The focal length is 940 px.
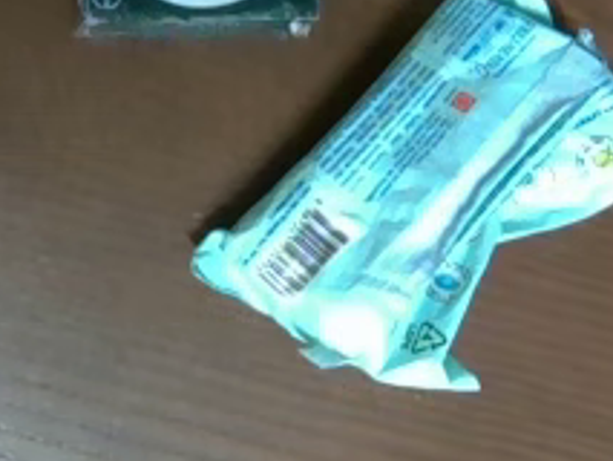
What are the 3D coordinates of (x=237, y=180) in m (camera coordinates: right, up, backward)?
(-0.021, 0.014, -0.268)

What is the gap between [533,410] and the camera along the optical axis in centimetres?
30.4

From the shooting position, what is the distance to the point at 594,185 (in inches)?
10.23

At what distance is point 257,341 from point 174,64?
0.271 ft

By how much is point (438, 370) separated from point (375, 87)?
0.250 ft

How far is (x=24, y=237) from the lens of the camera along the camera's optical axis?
249 millimetres

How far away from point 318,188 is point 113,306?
0.065 metres

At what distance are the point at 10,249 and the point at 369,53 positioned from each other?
11.8 centimetres

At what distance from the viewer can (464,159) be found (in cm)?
25.3

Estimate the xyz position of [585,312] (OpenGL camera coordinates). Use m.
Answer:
(0.082, -0.025, -0.307)

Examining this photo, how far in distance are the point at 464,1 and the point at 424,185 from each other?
0.177 ft

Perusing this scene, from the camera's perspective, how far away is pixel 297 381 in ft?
0.912

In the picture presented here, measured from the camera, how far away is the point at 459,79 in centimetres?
25.9

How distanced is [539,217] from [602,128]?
0.090 feet

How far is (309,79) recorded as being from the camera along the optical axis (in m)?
0.273

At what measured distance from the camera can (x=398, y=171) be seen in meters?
0.253

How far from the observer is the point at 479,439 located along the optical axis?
0.978 ft

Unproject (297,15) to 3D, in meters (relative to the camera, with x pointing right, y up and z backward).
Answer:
(-0.003, 0.056, -0.245)
